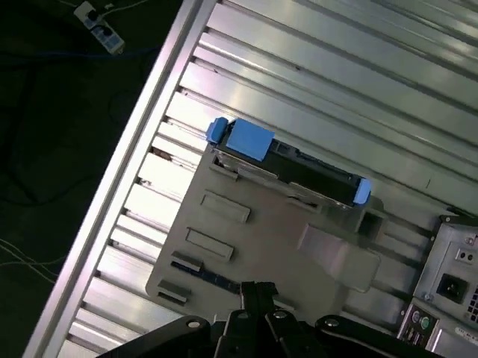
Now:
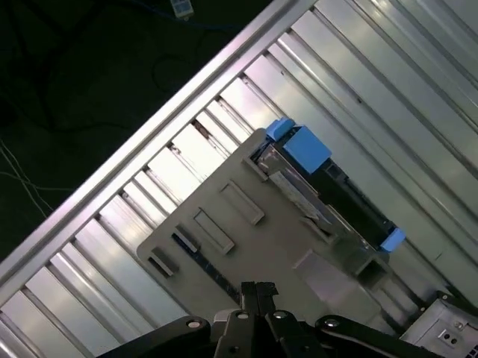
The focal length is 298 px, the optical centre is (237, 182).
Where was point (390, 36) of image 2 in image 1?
out of view
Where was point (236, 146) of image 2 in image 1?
[200, 156]
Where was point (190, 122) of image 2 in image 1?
[148, 151]
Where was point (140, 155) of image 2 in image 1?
[114, 201]
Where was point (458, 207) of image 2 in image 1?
[429, 130]
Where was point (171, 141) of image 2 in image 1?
[137, 176]
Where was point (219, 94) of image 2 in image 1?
[165, 114]
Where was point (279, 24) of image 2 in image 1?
[195, 27]
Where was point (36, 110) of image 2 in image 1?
[15, 192]
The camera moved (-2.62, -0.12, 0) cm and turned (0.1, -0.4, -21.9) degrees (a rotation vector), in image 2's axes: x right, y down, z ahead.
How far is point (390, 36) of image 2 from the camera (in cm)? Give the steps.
In image 1: out of view, so can't triangulate
Depth ≈ 35.6 cm
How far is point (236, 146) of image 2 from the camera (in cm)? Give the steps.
In image 1: (200, 156)
Lens distortion: small
With the camera's turn undone = (200, 156) rotated by (-0.1, 0.4, 21.9) degrees = (214, 145)
Disparity in x = 214 − 236 = -22 px
Pixels from centre = 214 − 237 = -23 px
Depth = (focal length × move right − pixels from centre × move ahead) ÷ disparity = (298 × (-2.62) − (-23) × 0) ÷ (-22) = (-780.76 − 0) ÷ (-22) = -780.76 ÷ (-22) = 35.5 cm
